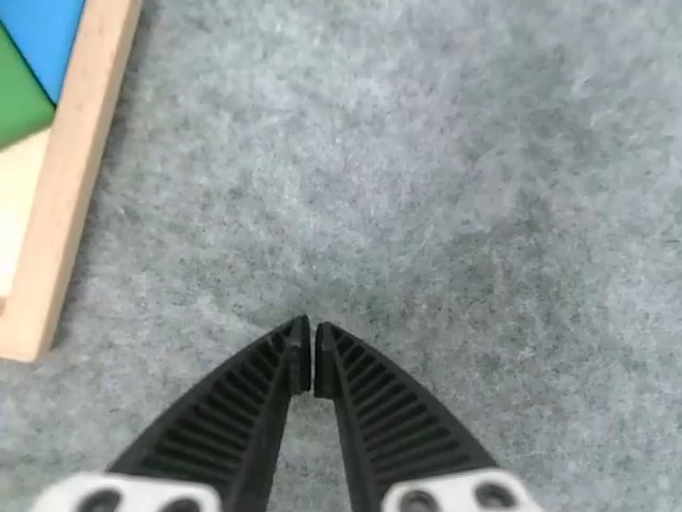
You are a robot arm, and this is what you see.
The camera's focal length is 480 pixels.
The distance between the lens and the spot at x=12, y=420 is 0.12 meters.
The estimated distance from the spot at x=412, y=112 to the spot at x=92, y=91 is 0.08 meters.
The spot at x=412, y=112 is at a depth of 0.13 meters.
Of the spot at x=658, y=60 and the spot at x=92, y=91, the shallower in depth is the spot at x=92, y=91.
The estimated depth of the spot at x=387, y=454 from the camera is 0.08 meters.
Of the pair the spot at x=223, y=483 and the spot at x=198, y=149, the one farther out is the spot at x=198, y=149.
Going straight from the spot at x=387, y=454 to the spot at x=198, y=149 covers 0.09 meters.
